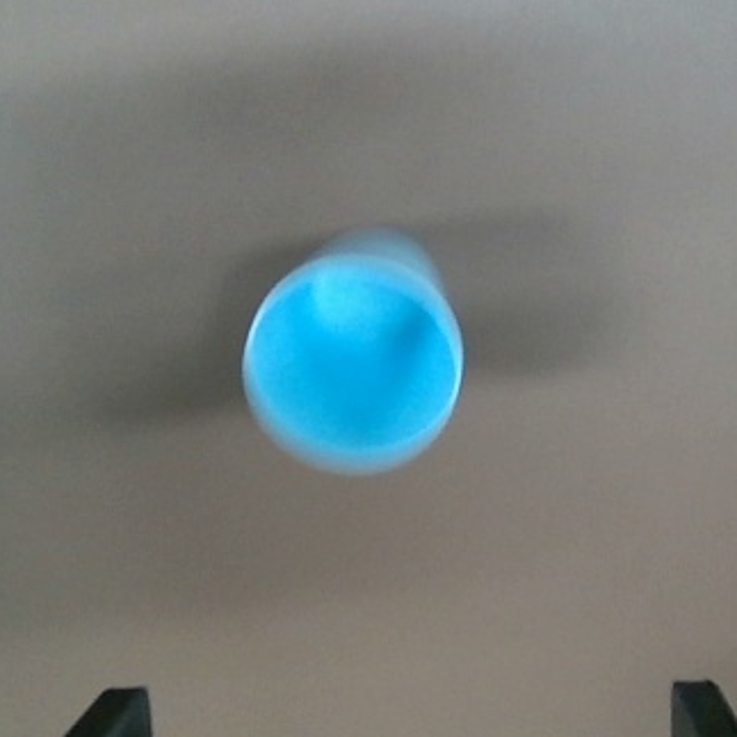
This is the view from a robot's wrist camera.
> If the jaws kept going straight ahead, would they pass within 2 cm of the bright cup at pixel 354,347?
No
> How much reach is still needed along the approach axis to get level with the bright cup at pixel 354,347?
22.5 cm
